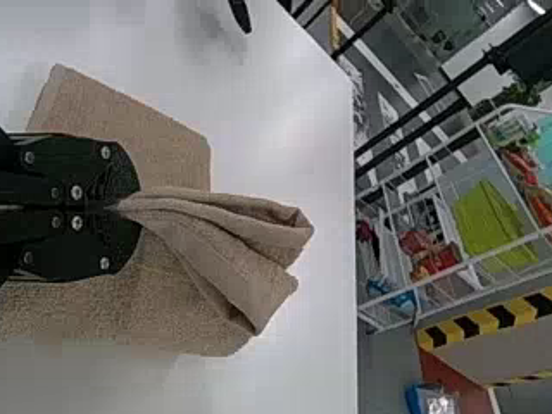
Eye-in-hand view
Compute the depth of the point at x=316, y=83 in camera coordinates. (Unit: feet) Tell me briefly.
Around 2.9 ft.
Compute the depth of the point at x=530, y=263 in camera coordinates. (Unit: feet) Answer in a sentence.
It's 5.0 ft away.
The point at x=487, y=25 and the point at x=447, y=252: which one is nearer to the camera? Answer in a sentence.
That would be the point at x=447, y=252.
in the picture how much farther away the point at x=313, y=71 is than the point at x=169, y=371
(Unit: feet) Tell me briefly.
Something like 1.9 ft.
